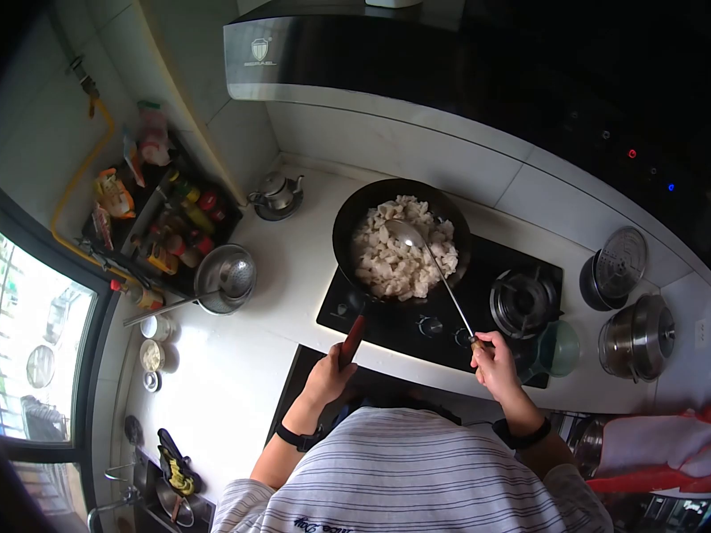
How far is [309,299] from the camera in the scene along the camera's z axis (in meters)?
0.803

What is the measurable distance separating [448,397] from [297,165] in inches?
48.37

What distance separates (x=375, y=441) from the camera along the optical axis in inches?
11.61

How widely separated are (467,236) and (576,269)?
1.833ft

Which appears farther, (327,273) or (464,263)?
(327,273)

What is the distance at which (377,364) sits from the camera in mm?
725

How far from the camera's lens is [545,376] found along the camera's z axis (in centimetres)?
65.1

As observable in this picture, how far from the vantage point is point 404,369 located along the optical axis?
2.347ft

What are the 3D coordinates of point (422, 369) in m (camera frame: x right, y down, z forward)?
(0.183, 0.290, 0.715)

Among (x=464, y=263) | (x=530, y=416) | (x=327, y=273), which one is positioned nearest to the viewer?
(x=530, y=416)

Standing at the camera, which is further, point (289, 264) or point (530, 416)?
point (289, 264)

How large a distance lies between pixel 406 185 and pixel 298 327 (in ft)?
1.658

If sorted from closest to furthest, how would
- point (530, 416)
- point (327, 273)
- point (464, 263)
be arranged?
point (530, 416)
point (464, 263)
point (327, 273)

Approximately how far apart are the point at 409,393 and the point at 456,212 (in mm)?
924

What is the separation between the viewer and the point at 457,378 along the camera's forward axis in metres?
0.699

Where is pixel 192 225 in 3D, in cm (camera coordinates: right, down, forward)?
(-54.2, -13.2, 78.2)

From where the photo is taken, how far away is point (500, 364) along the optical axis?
389 mm

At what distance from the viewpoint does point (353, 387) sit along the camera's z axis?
1.248 meters

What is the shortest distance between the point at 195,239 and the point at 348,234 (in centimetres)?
48.5

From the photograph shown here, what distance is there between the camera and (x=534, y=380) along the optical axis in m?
0.652

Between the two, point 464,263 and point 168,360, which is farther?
point 168,360

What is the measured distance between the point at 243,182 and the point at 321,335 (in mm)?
533

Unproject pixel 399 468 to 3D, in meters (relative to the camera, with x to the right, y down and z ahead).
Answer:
(0.046, 0.232, 0.249)
